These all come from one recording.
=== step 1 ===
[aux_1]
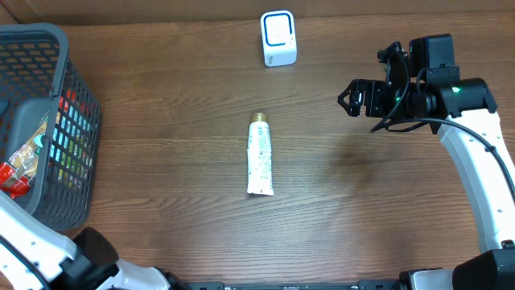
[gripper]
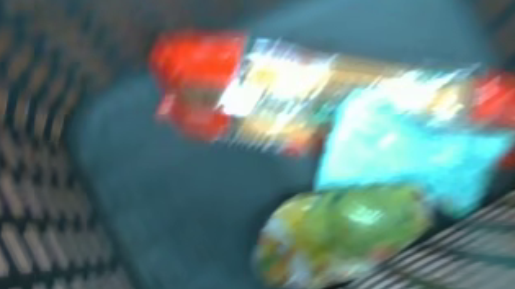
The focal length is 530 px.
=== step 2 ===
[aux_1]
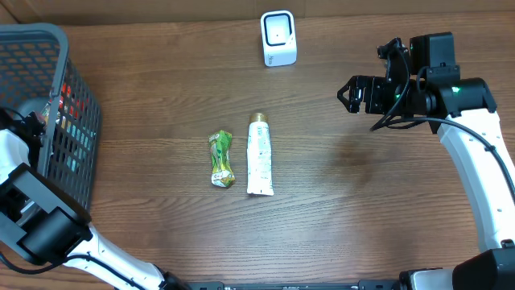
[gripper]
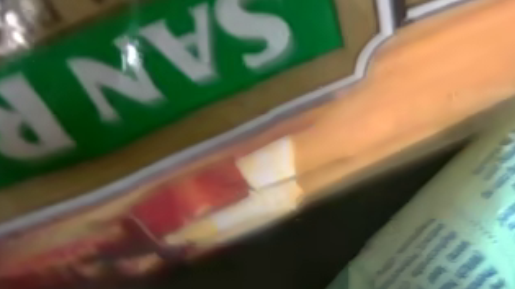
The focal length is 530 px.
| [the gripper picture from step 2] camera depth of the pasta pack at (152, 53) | 5.7 centimetres |
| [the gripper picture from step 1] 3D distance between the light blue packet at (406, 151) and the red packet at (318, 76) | 9.1 centimetres |
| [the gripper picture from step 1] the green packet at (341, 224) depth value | 40.4 centimetres |
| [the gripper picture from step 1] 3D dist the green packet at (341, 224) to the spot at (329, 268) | 3.6 centimetres |
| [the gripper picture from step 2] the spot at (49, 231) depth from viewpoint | 6.6 centimetres |
